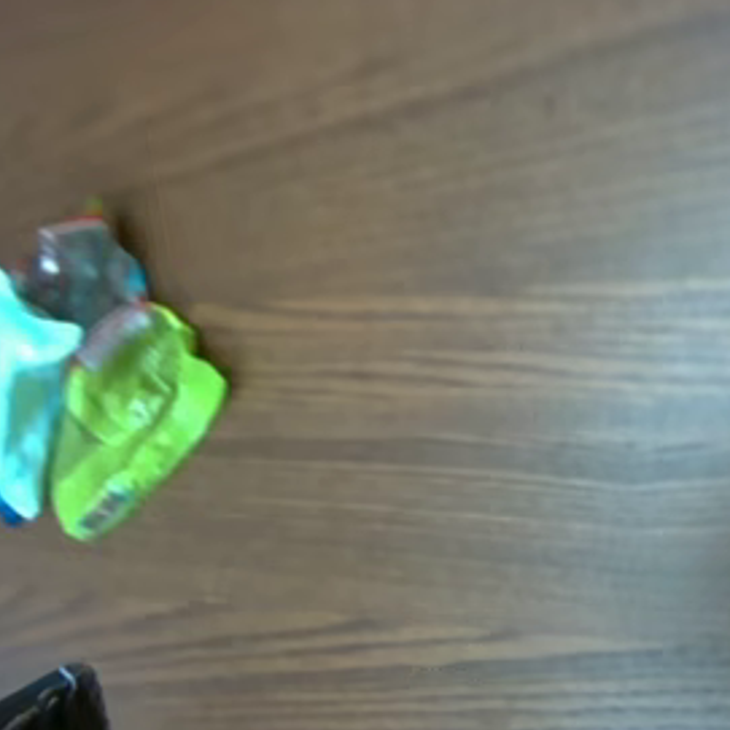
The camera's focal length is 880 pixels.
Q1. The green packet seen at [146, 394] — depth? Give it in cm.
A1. 45.4

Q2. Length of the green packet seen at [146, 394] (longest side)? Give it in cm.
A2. 10.9

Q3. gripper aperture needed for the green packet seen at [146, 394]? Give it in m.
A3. 0.075

